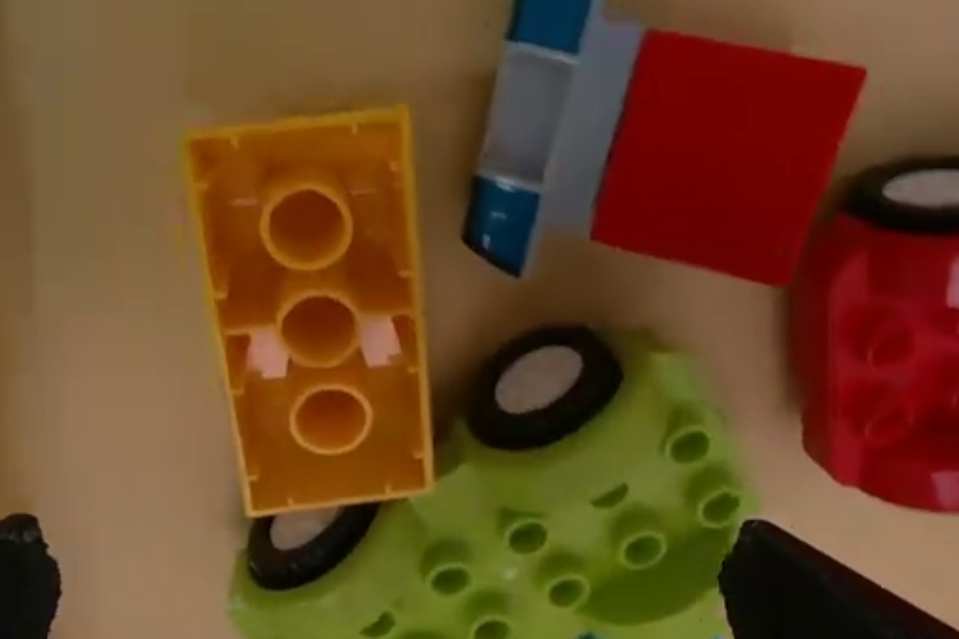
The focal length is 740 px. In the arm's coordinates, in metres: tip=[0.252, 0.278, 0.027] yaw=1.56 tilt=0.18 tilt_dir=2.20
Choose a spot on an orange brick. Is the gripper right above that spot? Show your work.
Orange brick: pixel (314, 276)
Going straight down, the gripper lands at: (359, 435)
Offset right in the image ≈ -0.006 m
Offset up in the image ≈ 0.028 m
Image right, in the arm's axes = (cos(yaw), sin(yaw)) = (cos(1.56), sin(1.56)) = (0.011, 1.000)
Image up, in the arm's axes = (-sin(yaw), cos(yaw)) = (-1.000, 0.011)
Move = offset right × image right + offset up × image up = -0.006 × (0.011, 1.000) + 0.028 × (-1.000, 0.011) = (-0.028, -0.006) m
Target = tip + move = (0.252, 0.278) + (-0.028, -0.006) = (0.224, 0.272) m
Length of the move = √((-0.028)² + (-0.006)²) = 0.029 m
Lined up (within 0.02 m)? 0.029 ≥ 0.02, so no
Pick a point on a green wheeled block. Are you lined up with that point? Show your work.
Green wheeled block: pixel (500, 579)
Going straight down, the gripper lands at: (359, 435)
Offset right in the image ≈ 0.025 m
Offset up in the image ≈ -0.035 m
Image right, in the arm's axes = (cos(yaw), sin(yaw)) = (cos(1.56), sin(1.56)) = (0.011, 1.000)
Image up, in the arm's axes = (-sin(yaw), cos(yaw)) = (-1.000, 0.011)
Move = offset right × image right + offset up × image up = 0.025 × (0.011, 1.000) + (-0.035) × (-1.000, 0.011) = (0.035, 0.025) m
Target = tip + move = (0.252, 0.278) + (0.035, 0.025) = (0.287, 0.303) m
Length of the move = √(0.035² + 0.025²) = 0.043 m
Lined up (within 0.02 m)? 0.043 ≥ 0.02, so no
